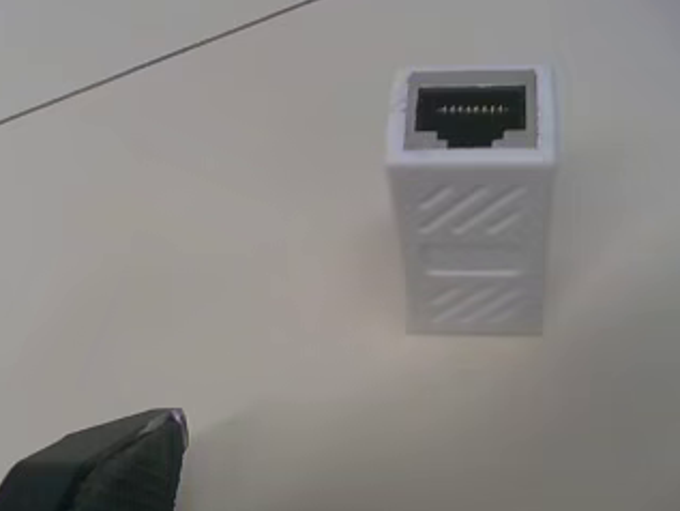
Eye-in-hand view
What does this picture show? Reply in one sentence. A white network cable coupler stands upright on a pale surface, with a dark gripper tip showing at the lower left and a thin dark line crossing the upper left.
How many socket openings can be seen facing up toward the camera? There is one socket opening visible.
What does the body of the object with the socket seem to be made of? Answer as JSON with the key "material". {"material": "plastic"}
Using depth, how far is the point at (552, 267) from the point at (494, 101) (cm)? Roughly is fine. 3
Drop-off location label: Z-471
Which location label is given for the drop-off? Z-471
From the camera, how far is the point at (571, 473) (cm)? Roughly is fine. 11
